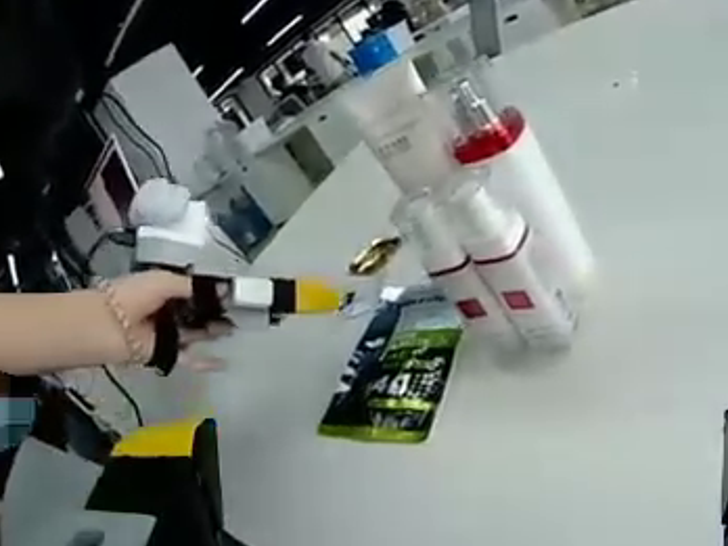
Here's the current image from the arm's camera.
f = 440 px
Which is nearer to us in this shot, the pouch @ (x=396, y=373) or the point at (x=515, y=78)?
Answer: The pouch @ (x=396, y=373).
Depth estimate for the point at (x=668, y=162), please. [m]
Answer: 0.291 metres.
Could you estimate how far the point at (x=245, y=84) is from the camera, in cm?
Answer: I'd say 533.0 centimetres.
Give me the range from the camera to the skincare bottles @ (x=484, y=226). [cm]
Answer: It's roughly 20.7 centimetres from the lens.
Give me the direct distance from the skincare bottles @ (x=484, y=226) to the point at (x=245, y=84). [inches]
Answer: Straight line: 232.5 inches.
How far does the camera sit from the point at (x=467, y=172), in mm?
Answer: The depth is 218 millimetres.
